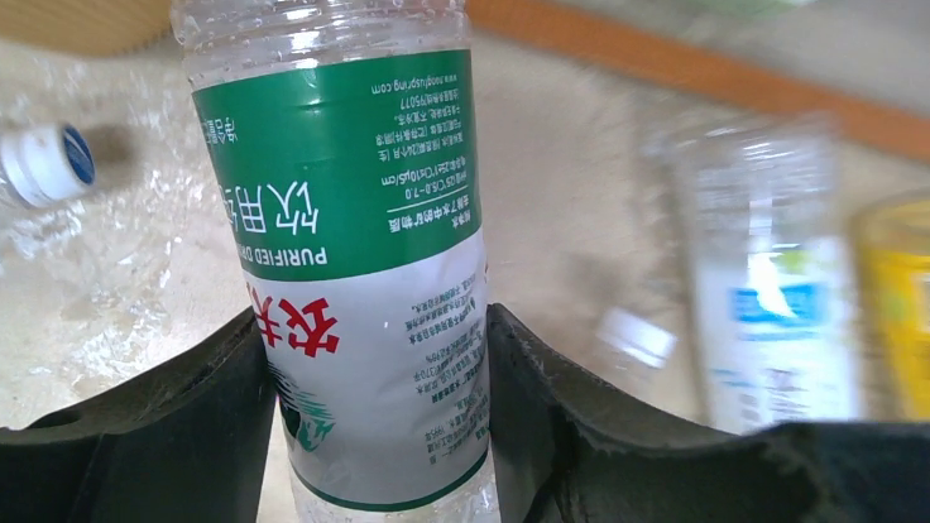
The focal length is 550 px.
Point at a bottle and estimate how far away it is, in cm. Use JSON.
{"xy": [322, 24], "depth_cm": 8.6}
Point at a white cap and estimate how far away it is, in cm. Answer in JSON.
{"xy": [43, 153], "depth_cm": 20.2}
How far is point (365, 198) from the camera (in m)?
0.094
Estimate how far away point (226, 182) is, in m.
0.102
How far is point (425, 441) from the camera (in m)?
0.112
